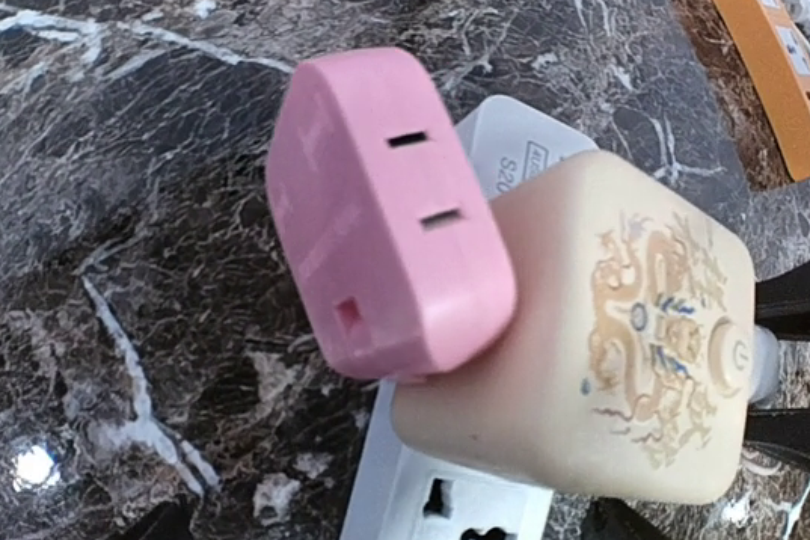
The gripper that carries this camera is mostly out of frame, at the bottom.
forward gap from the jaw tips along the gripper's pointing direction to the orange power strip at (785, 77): 200 mm
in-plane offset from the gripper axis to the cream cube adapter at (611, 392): right by 31 mm, up by 41 mm
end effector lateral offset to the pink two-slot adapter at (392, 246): left by 1 mm
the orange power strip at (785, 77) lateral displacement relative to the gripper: right by 243 mm
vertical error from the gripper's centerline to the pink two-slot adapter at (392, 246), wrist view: up by 60 mm
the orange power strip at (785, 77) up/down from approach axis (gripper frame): up by 93 mm
